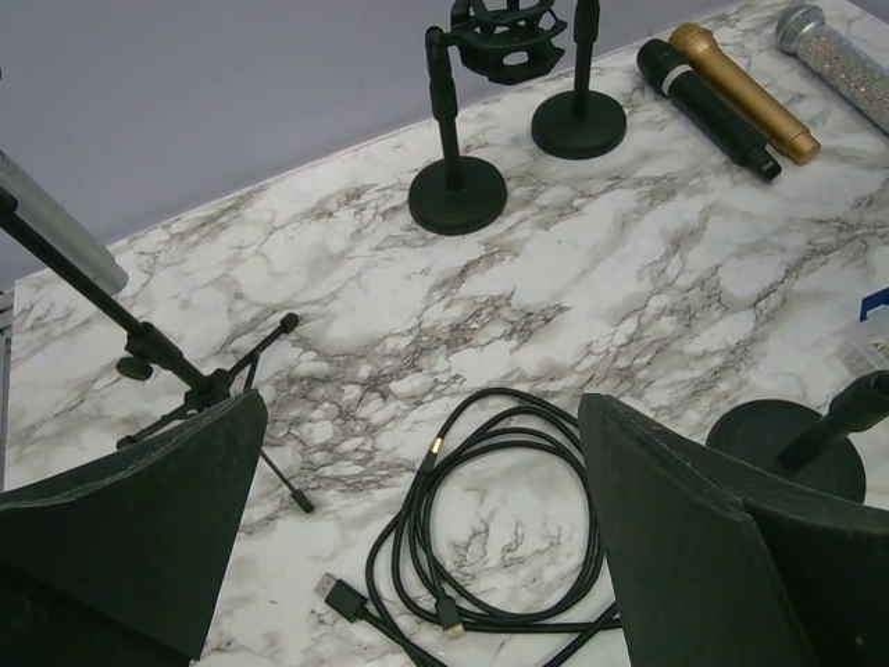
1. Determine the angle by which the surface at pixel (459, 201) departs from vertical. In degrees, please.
85 deg.
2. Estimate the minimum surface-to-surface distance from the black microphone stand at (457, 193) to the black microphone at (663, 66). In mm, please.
220 millimetres.
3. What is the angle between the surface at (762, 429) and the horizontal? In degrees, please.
7 deg.
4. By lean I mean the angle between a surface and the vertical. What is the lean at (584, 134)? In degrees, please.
85 deg.
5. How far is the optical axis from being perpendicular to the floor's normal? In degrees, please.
57 deg.
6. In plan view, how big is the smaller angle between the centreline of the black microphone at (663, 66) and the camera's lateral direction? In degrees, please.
69 deg.
